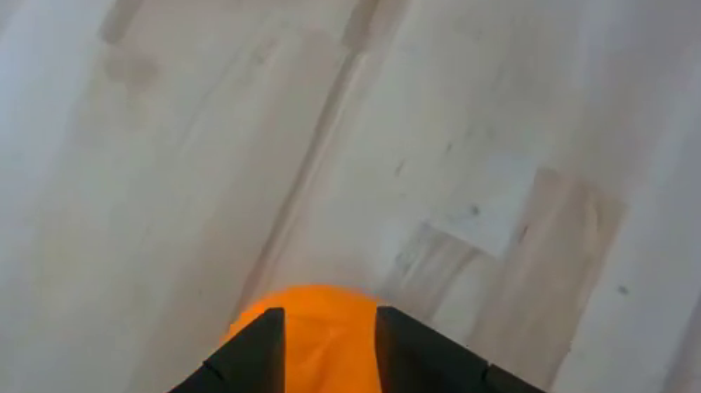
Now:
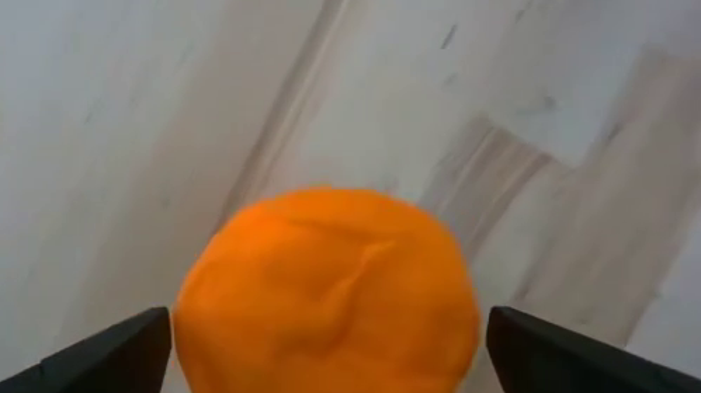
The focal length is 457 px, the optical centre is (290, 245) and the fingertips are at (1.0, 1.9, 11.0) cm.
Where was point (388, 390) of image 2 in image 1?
out of view
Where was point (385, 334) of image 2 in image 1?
[346, 386]
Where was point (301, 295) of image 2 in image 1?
[291, 361]
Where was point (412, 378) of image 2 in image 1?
out of view
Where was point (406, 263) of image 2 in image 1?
[355, 340]
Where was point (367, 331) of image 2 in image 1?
[334, 385]
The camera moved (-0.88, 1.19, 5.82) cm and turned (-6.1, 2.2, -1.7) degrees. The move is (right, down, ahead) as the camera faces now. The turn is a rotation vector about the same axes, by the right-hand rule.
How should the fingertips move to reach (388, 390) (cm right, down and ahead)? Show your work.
Match in image 1: out of view, so can't triangulate
Depth ≈ 9.8 cm
Right of the camera = (x - centre x) · depth / focal length = (388 - 290) · 9.8 / 457 = 2.1 cm
Down from the camera = (y - centre y) · depth / focal length = (390 - 245) · 9.8 / 457 = 3.1 cm
Offset = (right, down, depth) - fingertips = (2.1, 3.1, 9.8) - (1.0, 1.9, 11.0) = (1.1, 1.2, -1.2) cm
Would the fingertips close on that exact spot? yes
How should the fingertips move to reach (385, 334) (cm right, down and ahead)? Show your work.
Match in image 1: (346, 386)
Lens distortion: small
With the camera's turn undone = (346, 386) rotated by (6.1, -2.2, 1.7) degrees = (324, 335)
Shift in x = 324 - 385 = -61 px
Pixels from centre = 324 - 290 = 34 px
Depth = (focal length · move right - pixels from centre · move ahead) / shift = (457 · (-0.88) - 34 · 5.82) / (-61) = (-402.16 - 197.88) / (-61) = -600.04 / (-61) = 9.8 cm
Right of the camera = (x - centre x) · depth / focal length = (385 - 290) · 9.8 / 457 = 2.0 cm
Down from the camera = (y - centre y) · depth / focal length = (334 - 245) · 9.8 / 457 = 1.9 cm
Offset = (right, down, depth) - fingertips = (2.0, 1.9, 9.8) - (1.0, 1.9, 11.0) = (1.0, 0.0, -1.2) cm
Would the fingertips close on that exact spot? yes
